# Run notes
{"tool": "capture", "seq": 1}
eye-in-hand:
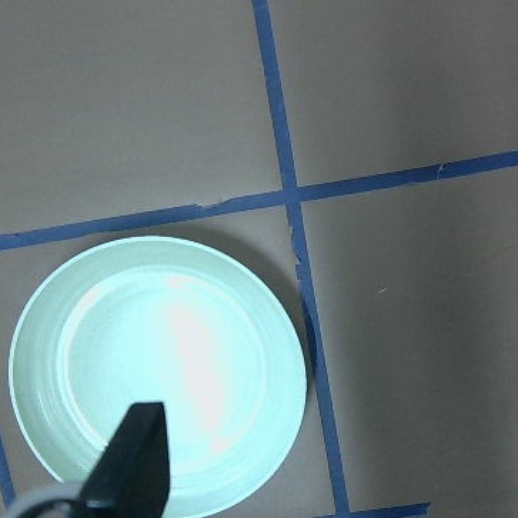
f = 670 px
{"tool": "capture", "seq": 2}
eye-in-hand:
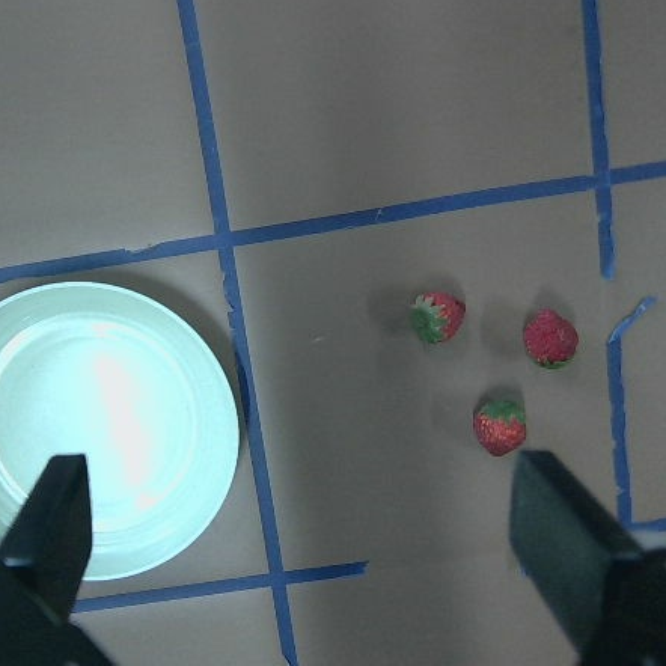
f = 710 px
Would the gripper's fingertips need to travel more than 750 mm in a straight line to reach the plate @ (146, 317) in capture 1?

No.

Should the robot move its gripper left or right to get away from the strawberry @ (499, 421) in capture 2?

Left.

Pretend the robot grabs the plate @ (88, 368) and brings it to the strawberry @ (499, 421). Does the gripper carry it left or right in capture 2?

Right.

